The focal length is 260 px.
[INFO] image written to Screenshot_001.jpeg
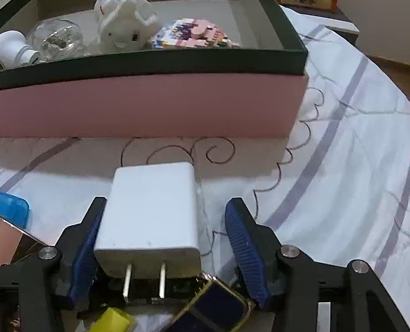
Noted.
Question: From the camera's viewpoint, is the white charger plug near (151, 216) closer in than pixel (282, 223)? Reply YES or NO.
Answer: YES.

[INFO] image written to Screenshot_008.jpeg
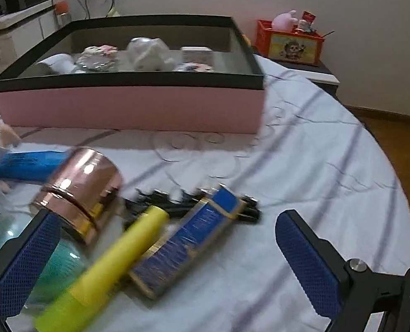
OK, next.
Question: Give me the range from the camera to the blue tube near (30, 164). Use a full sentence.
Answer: Relative to the camera, the blue tube near (30, 164) sits at a depth of 17.1 centimeters.

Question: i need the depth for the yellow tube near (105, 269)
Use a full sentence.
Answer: By my estimate, the yellow tube near (105, 269) is 11.7 centimeters from the camera.

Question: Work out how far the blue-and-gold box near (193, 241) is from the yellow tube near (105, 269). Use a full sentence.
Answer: Measured in 3D, the distance from the blue-and-gold box near (193, 241) to the yellow tube near (105, 269) is 5.0 centimeters.

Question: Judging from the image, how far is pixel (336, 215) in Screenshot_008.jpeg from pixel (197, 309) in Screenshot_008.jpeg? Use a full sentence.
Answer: A straight line from pixel (336, 215) in Screenshot_008.jpeg to pixel (197, 309) in Screenshot_008.jpeg would be 11.8 centimeters long.

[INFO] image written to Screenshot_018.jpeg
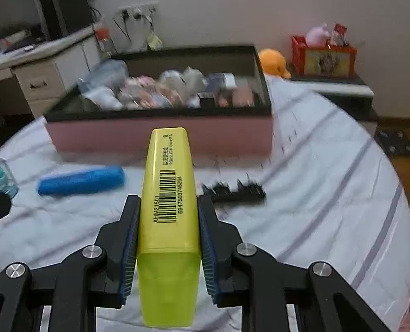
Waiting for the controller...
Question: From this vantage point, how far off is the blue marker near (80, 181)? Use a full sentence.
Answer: From the lens, the blue marker near (80, 181) is about 24.1 centimeters away.

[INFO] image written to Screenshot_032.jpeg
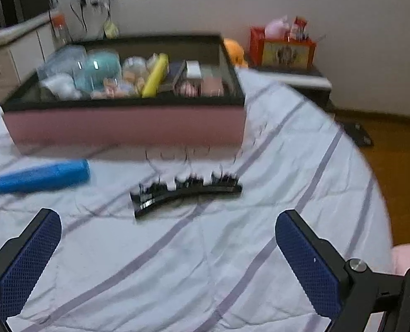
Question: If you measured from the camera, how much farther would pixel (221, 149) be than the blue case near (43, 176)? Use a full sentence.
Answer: The front-to-back separation from the blue case near (43, 176) back to pixel (221, 149) is 5.9 centimeters.

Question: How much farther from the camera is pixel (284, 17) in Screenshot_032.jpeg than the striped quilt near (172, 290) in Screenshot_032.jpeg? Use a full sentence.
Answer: The extra depth of pixel (284, 17) in Screenshot_032.jpeg over the striped quilt near (172, 290) in Screenshot_032.jpeg is 94.3 centimeters.

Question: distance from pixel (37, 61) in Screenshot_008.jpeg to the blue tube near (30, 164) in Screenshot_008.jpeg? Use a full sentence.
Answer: In the real scene, pixel (37, 61) in Screenshot_008.jpeg and the blue tube near (30, 164) in Screenshot_008.jpeg are separated by 18.7 centimeters, point to point.

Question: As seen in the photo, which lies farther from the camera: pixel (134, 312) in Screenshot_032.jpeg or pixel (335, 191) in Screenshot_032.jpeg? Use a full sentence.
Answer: Given pixel (134, 312) in Screenshot_032.jpeg and pixel (335, 191) in Screenshot_032.jpeg, the farther one from the lens is pixel (335, 191) in Screenshot_032.jpeg.

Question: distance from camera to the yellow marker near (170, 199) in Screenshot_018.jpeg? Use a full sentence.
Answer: The distance from the camera to the yellow marker near (170, 199) in Screenshot_018.jpeg is 10.7 centimeters.

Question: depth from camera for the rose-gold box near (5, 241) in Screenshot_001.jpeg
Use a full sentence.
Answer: The distance from the camera to the rose-gold box near (5, 241) in Screenshot_001.jpeg is 7.5 centimeters.

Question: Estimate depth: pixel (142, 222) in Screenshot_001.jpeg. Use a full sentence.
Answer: Seen from the camera, pixel (142, 222) in Screenshot_001.jpeg lies at a depth of 9.2 centimeters.

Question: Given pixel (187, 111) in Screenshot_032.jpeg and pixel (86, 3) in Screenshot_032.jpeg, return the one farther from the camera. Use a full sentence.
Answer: Of pixel (187, 111) in Screenshot_032.jpeg and pixel (86, 3) in Screenshot_032.jpeg, the camera is farther from pixel (86, 3) in Screenshot_032.jpeg.

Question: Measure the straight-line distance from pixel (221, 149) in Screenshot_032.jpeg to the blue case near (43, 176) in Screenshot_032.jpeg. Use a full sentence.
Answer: The actual distance between pixel (221, 149) in Screenshot_032.jpeg and the blue case near (43, 176) in Screenshot_032.jpeg is close to 17.7 centimeters.

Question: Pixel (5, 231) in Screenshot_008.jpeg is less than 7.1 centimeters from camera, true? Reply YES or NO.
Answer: NO.

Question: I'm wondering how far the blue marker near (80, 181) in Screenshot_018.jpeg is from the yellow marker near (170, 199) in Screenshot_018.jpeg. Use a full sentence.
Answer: The estimated distance from the blue marker near (80, 181) in Screenshot_018.jpeg to the yellow marker near (170, 199) in Screenshot_018.jpeg is 17.4 centimeters.

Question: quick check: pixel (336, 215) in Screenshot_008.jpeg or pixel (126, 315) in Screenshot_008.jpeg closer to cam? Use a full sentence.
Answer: Out of pixel (336, 215) in Screenshot_008.jpeg and pixel (126, 315) in Screenshot_008.jpeg, closest to the camera is pixel (126, 315) in Screenshot_008.jpeg.

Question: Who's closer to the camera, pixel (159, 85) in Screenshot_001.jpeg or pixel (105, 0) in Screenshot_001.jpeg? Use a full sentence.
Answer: Pixel (159, 85) in Screenshot_001.jpeg and pixel (105, 0) in Screenshot_001.jpeg differ in depth, and the closer of them is pixel (159, 85) in Screenshot_001.jpeg.

